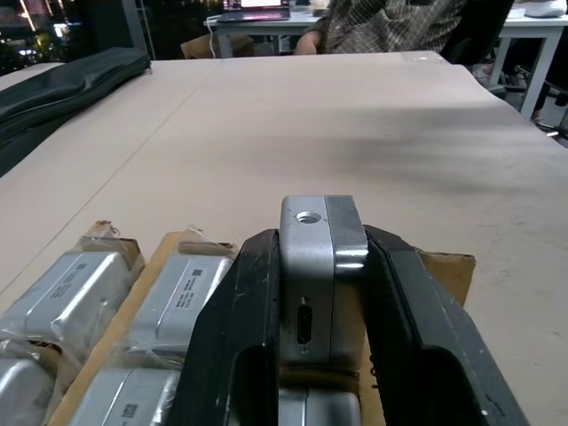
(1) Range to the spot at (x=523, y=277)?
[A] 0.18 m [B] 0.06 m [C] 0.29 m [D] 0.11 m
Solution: A
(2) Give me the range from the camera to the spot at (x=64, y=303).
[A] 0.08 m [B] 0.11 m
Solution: B
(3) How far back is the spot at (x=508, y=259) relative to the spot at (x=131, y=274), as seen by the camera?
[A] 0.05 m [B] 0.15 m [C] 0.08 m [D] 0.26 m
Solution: A
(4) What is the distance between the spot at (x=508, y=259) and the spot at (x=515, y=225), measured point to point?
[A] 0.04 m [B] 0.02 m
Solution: A
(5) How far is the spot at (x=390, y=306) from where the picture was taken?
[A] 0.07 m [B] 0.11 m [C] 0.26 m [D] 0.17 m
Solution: A
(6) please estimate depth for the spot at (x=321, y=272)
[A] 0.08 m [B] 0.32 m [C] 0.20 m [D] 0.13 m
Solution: A
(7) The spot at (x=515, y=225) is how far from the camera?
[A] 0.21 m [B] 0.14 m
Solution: A
